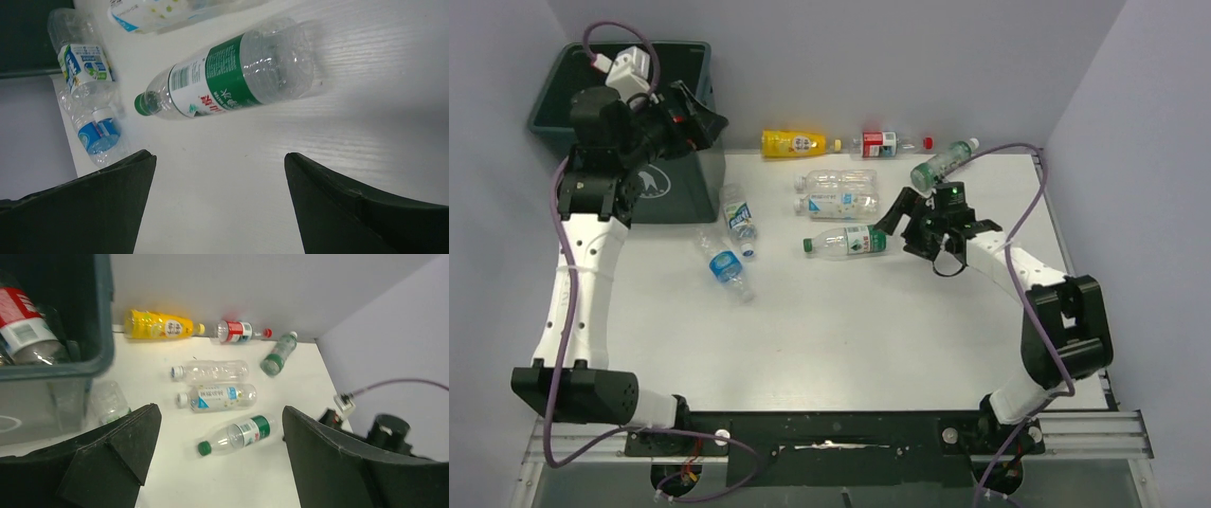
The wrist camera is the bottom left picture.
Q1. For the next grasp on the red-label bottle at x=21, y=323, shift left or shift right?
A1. left

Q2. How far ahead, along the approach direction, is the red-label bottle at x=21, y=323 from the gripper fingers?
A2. ~17.9 centimeters

